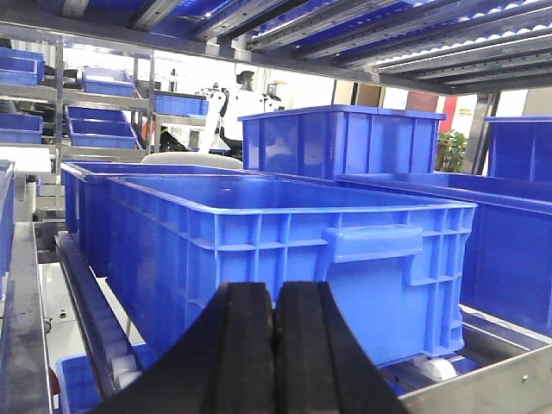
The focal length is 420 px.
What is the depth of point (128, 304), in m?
0.523
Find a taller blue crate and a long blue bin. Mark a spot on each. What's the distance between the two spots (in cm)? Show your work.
Taller blue crate: at (341, 142), depth ≈ 90.2 cm
Long blue bin: at (284, 260), depth ≈ 34.1 cm
Gap across the image ≈ 21.1 cm
Depth gap = 90.2 - 34.1 = 56.1 cm
Distance = sqrt(gap across the image^2 + depth gap^2) = sqrt(21.1^2 + 56.1^2) = 59.9 cm
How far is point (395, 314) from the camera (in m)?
0.428
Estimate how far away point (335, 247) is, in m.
0.351
